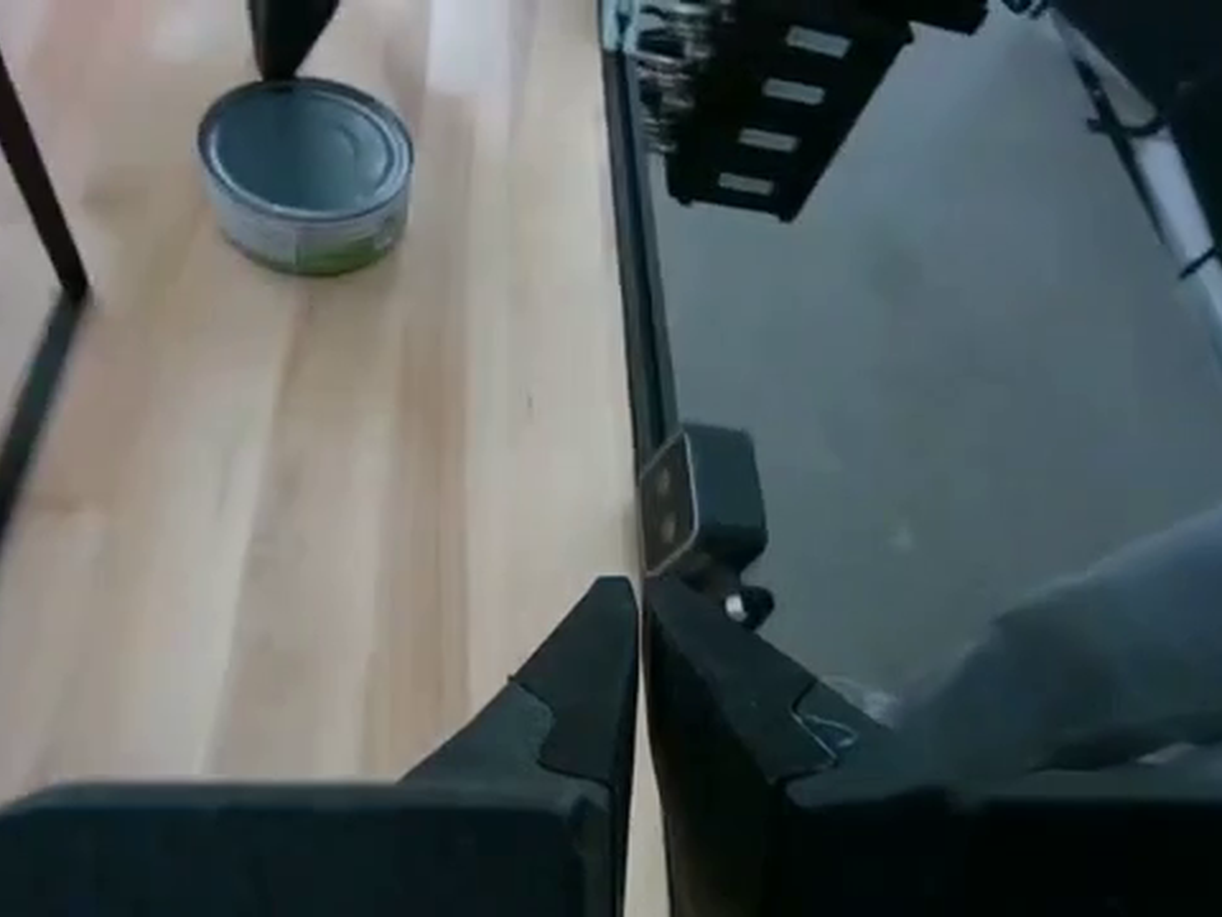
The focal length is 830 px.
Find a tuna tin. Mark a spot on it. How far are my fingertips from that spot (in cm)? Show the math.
Where the fingertips would meet: pixel (641, 610), depth: about 11.0 cm
Tuna tin: pixel (306, 143), depth: about 34.0 cm
Forward = object depth - fingertip depth = 34.0 - 11.0 = 23.0 cm
Right of the fingertips: about -11.7 cm
Down from the fingertips: about -15.2 cm
Distance = sqrt(forward^2 + right^2 + down^2) = sqrt(23.0^2 + (-11.7)^2 + (-15.2)^2) = 29.9 cm
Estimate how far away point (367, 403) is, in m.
0.314
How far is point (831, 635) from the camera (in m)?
1.246
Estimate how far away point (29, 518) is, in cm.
26.5
